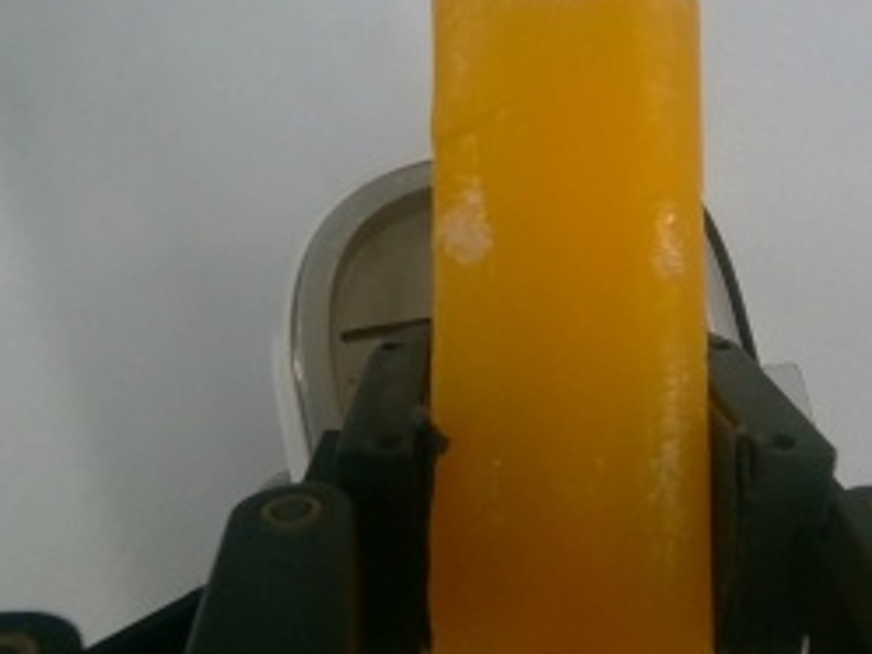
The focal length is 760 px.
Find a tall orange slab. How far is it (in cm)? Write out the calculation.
Pixel: (569, 278)
Opposite edges: (432, 365), (709, 365)
Span in the image = 709 − 432 = 277 px
Physical span ≈ 2.9 cm
Distance from the camera = focal length × physical span / span in the image = 760 × 2.9 / 277 = 8.0 cm
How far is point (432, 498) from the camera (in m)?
0.080
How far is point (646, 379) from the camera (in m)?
0.078
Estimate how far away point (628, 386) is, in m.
0.078
